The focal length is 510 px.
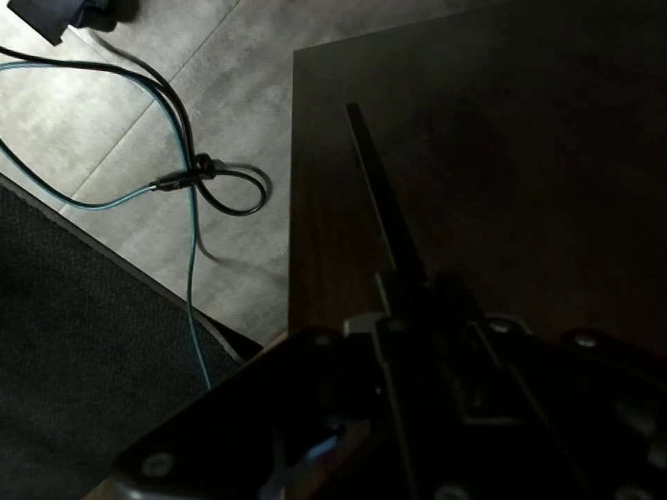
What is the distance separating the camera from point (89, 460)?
128.1cm

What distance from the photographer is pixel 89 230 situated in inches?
37.56

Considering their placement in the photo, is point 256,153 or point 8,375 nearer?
point 256,153

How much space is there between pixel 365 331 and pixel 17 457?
4.768ft

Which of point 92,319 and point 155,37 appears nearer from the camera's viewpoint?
point 155,37

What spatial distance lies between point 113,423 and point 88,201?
593mm

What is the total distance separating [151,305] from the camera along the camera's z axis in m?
1.05

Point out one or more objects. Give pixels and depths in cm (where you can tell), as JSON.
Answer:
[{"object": "handle bar", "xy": [384, 192]}, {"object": "dark mat", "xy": [15, 334], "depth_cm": 106.0}]

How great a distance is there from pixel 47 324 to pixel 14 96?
1.567 feet

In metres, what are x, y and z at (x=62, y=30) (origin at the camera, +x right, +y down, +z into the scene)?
(-0.397, -0.321, 0.742)

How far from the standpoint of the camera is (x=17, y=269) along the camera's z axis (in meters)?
0.98

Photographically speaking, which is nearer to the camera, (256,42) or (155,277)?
(256,42)

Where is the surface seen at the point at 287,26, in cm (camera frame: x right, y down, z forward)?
(-7.1, -34.5, 78.8)

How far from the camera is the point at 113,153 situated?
878 mm

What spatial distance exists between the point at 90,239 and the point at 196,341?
30.6 centimetres

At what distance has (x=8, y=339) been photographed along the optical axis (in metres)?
1.07

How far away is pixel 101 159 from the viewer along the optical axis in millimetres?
883

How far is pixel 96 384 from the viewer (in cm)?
115.1
